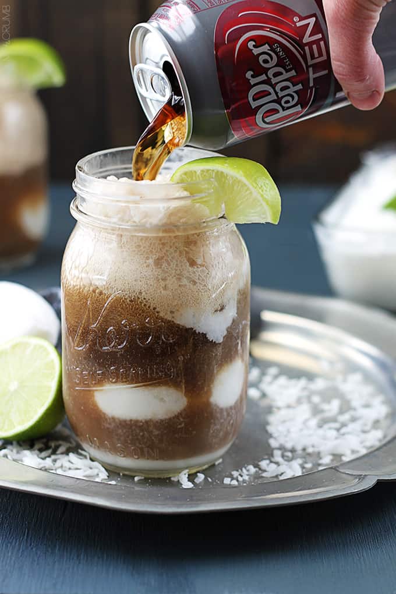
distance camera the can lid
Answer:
Approx. 525 mm.
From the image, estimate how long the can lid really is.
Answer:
Approx. 53 mm.
